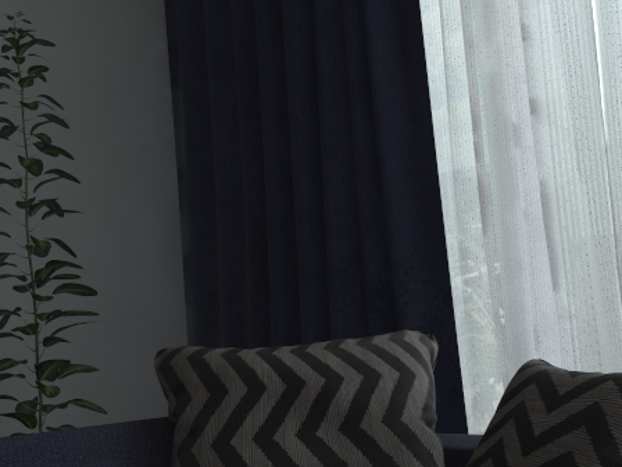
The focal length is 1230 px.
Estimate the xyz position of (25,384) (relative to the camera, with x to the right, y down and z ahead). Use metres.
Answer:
(-1.00, 0.53, 4.39)

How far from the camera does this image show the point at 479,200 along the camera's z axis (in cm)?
329

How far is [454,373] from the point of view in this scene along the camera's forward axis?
134 inches

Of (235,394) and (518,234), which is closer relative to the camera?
(235,394)

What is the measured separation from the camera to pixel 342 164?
12.4 feet

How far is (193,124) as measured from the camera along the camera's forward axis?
4.61 m

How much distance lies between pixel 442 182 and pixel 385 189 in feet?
0.57

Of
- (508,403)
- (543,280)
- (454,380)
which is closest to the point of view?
(508,403)

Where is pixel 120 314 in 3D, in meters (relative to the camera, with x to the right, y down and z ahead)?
(-0.70, 0.30, 4.60)

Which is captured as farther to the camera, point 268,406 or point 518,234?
point 518,234

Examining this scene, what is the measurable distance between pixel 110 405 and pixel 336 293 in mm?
1203

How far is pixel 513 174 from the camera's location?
3.27 meters

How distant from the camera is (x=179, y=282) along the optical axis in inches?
187

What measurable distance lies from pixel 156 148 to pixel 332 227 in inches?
47.5

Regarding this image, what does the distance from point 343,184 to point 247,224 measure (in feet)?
1.92

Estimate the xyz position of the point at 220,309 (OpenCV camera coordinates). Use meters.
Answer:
(-0.33, 0.28, 4.56)

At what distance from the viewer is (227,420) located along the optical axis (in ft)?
7.87

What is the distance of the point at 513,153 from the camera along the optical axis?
3.27 metres

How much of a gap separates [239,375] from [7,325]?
214 cm

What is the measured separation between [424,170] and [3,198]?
170cm

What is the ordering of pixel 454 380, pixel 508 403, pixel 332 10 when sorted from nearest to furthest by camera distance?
1. pixel 508 403
2. pixel 454 380
3. pixel 332 10

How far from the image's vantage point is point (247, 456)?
2331 millimetres
